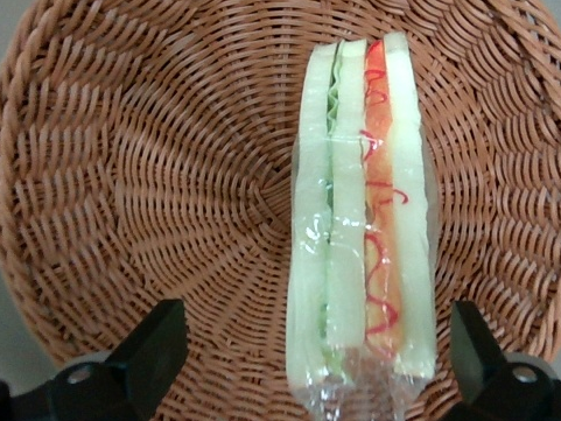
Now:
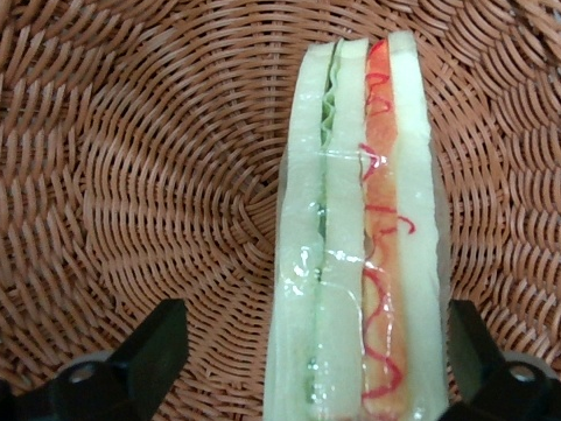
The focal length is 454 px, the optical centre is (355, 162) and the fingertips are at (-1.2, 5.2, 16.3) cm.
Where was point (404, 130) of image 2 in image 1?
[397, 117]
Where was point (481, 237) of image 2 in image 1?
[470, 214]
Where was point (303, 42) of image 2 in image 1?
[309, 43]
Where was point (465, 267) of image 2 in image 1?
[457, 241]
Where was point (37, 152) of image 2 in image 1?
[76, 145]
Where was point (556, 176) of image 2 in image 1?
[534, 157]
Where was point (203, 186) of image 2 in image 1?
[222, 173]
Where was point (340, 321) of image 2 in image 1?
[346, 273]
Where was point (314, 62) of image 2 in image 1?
[319, 61]
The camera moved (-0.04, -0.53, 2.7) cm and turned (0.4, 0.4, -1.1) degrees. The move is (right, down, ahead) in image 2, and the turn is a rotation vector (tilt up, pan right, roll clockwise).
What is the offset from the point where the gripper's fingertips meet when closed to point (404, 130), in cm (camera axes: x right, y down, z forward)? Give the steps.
Match in image 1: (397, 117)
Lens distortion: small
With the camera's turn undone = (397, 117) rotated by (-0.4, -0.4, 1.1) degrees = (395, 121)
Shift in x = 395 - 404 = -9 px, too small to triangulate
Estimated depth ≈ 15.6 cm
Right of the camera = (x - centre x) * depth / focal length = (404 - 355) * 15.6 / 454 = 1.7 cm
Down from the camera = (y - centre y) * depth / focal length = (130 - 162) * 15.6 / 454 = -1.1 cm
From the fingertips = (right, down, depth) - fingertips = (1.7, -1.1, 15.6) - (-1.2, 5.2, 16.3) = (2.9, -6.3, -0.7) cm
Between the fingers? no
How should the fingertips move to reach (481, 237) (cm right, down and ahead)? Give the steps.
Match in image 1: (470, 214)
Lens distortion: small
With the camera's turn undone = (470, 214) rotated by (-0.4, -0.4, 1.1) degrees = (466, 219)
Shift in y = 219 - 237 = -18 px
Pixels from centre = 219 - 162 = 57 px
Depth = (focal length * move down - pixels from centre * move ahead) / shift = (454 * (-0.53) - 57 * 2.7) / (-18) = (-240.62 - 153.9) / (-18) = -394.52 / (-18) = 21.9 cm
Right of the camera = (x - centre x) * depth / focal length = (481 - 355) * 21.9 / 454 = 6.1 cm
Down from the camera = (y - centre y) * depth / focal length = (237 - 162) * 21.9 / 454 = 3.6 cm
From the fingertips = (right, down, depth) - fingertips = (6.1, 3.6, 21.9) - (-1.2, 5.2, 16.3) = (7.3, -1.6, 5.6) cm
Between the fingers? no
